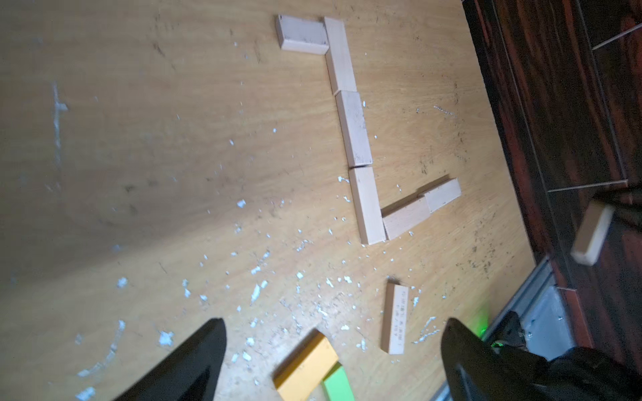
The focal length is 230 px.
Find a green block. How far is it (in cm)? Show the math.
Location: (337, 389)
Endpoints: (324, 389), (348, 380)
Apparent size = √((348 − 324)² + (389 − 380)²) = 26 px
Actual size ≈ 2.6 cm
Depth = focal length × actual size ÷ apparent size = 230 × 2.6 ÷ 26 = 23.0 cm
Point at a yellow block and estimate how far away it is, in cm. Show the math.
Location: (311, 365)
Endpoints: (293, 358), (319, 382)
Apparent size = √((319 − 293)² + (382 − 358)²) = 35 px
Actual size ≈ 3.4 cm
Depth = focal length × actual size ÷ apparent size = 230 × 3.4 ÷ 35 = 22.3 cm
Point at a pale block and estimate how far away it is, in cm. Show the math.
Location: (362, 174)
Endpoints: (354, 207), (379, 202)
Apparent size = √((379 − 354)² + (207 − 202)²) = 25 px
Actual size ≈ 3.3 cm
Depth = focal length × actual size ÷ apparent size = 230 × 3.3 ÷ 25 = 30.4 cm
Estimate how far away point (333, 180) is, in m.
0.273
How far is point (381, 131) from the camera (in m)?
0.323
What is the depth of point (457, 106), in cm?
43.2
